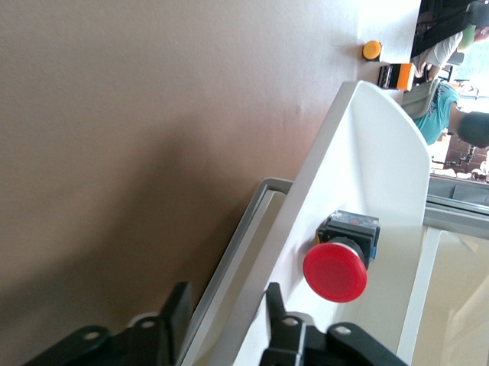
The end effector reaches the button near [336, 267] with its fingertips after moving 6.8 cm to the right, 0.8 cm up and 2.6 cm forward.
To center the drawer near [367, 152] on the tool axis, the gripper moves 12.8 cm to the right and 8.4 cm up.
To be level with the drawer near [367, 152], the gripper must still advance 13.2 cm.
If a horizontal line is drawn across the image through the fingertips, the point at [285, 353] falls below it.
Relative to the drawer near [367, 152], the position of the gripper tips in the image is lower.
